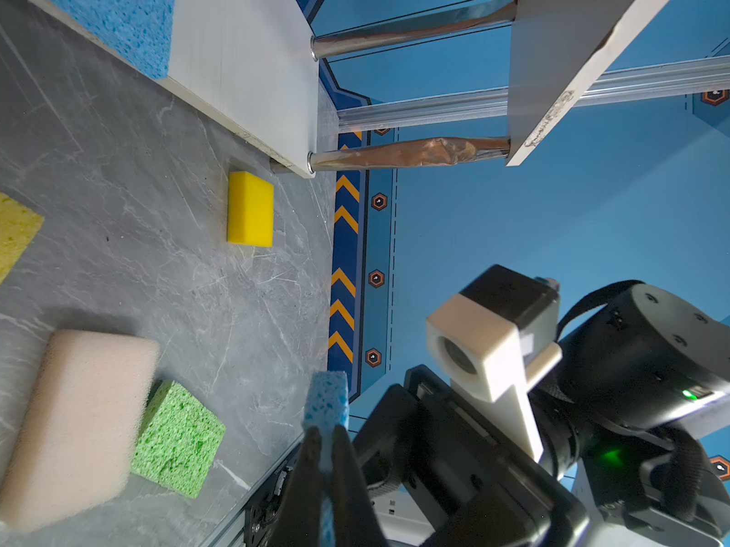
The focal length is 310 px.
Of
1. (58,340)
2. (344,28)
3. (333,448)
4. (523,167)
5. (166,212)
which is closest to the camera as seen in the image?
(333,448)

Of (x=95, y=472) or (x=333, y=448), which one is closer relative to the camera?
(x=333, y=448)

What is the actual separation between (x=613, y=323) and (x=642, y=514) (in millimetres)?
109

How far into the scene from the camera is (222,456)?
0.38 metres

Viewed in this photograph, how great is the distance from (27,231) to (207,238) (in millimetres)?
177

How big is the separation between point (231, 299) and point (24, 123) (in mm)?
251

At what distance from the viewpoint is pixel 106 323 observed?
8.79 inches

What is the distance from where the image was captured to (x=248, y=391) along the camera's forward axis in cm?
43.0

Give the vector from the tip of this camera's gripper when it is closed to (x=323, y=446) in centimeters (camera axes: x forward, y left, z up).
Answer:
(-1.0, -0.1, 0.5)

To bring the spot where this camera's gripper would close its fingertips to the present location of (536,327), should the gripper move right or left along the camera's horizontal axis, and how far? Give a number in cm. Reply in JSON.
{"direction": "right", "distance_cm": 7.7}

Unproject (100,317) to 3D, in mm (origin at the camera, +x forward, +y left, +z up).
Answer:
(219, 210, -32)

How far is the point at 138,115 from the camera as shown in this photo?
242 millimetres

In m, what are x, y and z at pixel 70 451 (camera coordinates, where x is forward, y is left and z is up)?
(0.182, 0.196, -0.111)

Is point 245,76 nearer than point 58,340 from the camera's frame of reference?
No

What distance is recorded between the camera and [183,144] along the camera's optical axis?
292 mm

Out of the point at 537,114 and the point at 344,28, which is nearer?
the point at 537,114

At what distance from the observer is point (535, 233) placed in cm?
76.9

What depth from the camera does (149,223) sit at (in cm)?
25.9

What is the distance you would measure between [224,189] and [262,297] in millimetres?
167

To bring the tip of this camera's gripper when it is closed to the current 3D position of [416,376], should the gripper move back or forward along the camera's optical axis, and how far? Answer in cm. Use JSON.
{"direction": "forward", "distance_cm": 11.4}

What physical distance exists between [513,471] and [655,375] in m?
0.08

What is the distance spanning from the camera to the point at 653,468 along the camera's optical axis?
20.5cm

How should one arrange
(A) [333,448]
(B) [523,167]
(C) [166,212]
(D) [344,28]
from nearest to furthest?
(A) [333,448], (C) [166,212], (D) [344,28], (B) [523,167]

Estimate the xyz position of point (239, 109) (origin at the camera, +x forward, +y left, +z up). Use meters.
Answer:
(0.281, 0.123, 0.149)

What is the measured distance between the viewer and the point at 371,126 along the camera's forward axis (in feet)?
2.75

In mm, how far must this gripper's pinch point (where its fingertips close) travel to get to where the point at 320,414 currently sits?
12

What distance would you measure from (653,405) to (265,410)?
45.5cm
